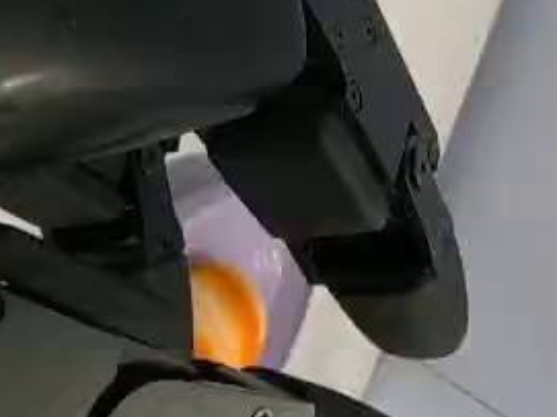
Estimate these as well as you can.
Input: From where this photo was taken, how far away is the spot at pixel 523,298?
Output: about 583 mm
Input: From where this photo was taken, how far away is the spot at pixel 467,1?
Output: about 489 mm
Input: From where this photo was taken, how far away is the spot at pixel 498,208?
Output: about 580 mm
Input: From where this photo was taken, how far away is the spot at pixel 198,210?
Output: about 325 mm
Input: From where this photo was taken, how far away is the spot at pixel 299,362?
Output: about 536 mm
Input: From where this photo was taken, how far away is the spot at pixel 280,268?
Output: about 394 mm
